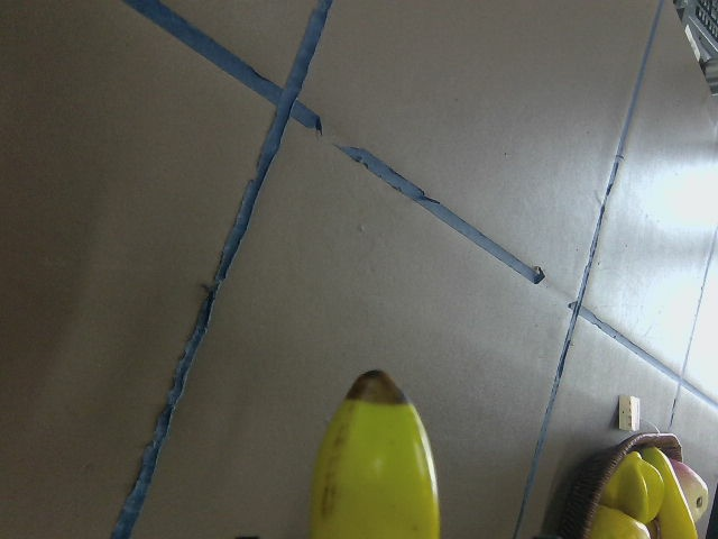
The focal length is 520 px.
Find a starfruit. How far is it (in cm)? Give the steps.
Pixel: (634, 491)
Endpoints: (625, 512), (649, 463)
Size in pixels = √((649 - 625)² + (512 - 463)²) = 55 px
Actual size ≈ 5.7 cm
Distance = focal length × actual size / size in pixels = 520 × 5.7 / 55 = 53.9 cm
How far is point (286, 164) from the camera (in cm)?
29.1
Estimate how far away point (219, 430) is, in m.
0.282
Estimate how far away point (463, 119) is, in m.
0.389
